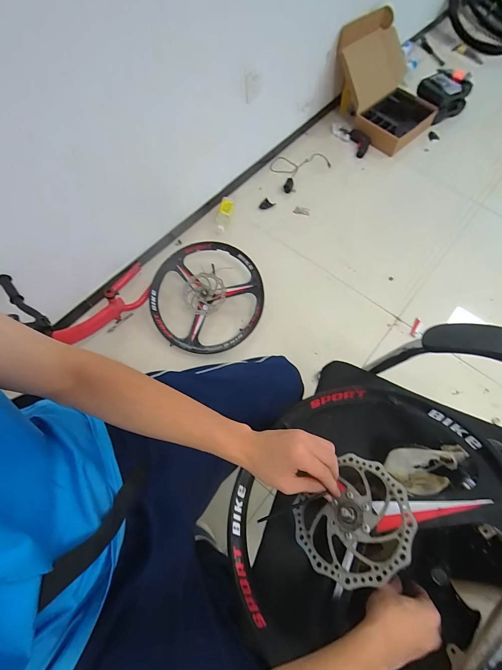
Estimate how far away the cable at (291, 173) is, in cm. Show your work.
Edges: (282, 189), (329, 160)
Actual span ≈ 27.2 cm
Apparent span = √((329 − 282)² + (189 − 160)²) = 55 px
Focal length ≈ 300 px
Depth = focal length × actual span / apparent span = 300 × 27.2 / 55 = 148.4 cm
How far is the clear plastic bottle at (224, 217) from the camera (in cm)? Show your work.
Edges: (227, 197), (220, 233)
Actual span ≈ 15.2 cm
Apparent span = √((227 − 220)² + (233 − 197)²) = 37 px
Depth = focal length × actual span / apparent span = 300 × 15.2 / 37 = 123.2 cm
